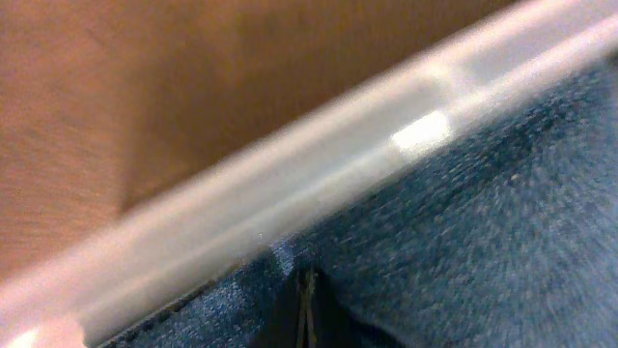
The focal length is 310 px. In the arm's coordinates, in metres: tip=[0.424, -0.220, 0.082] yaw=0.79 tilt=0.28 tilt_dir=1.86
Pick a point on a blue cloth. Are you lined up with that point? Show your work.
Blue cloth: at (466, 260)
Spot straight below the gripper: (287, 201)
Offset right in the picture ≈ 0.103 m
Offset up in the picture ≈ -0.032 m
Picture right, in the arm's axes = (cos(yaw), sin(yaw)) = (cos(0.79), sin(0.79)) = (0.704, 0.710)
Picture up, in the arm's axes = (-sin(yaw), cos(yaw)) = (-0.710, 0.704)
Move = offset right × picture right + offset up × picture up = 0.103 × (0.704, 0.710) + (-0.032) × (-0.710, 0.704) = (0.095, 0.051) m
Target = tip + move = (0.424, -0.220) + (0.095, 0.051) = (0.519, -0.169) m
Length of the move = √(0.095² + 0.051²) = 0.108 m
Lined up (within 0.02 m)? 0.108 ≥ 0.02, so no
